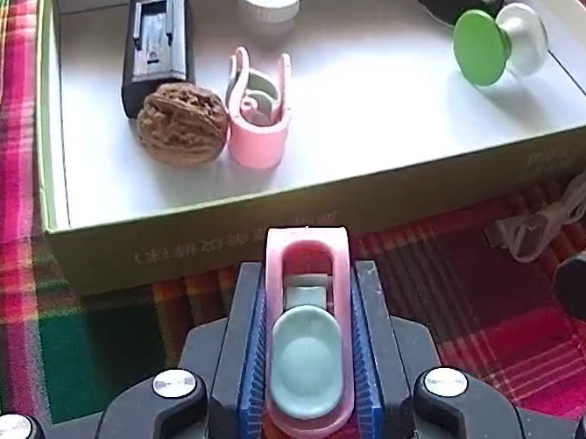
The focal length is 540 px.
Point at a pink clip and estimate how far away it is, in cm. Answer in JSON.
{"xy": [258, 104], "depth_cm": 19.2}
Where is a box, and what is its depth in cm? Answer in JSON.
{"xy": [394, 140], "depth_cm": 20.4}
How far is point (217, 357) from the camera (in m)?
0.086
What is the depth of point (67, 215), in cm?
15.7
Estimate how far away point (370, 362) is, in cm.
8.4
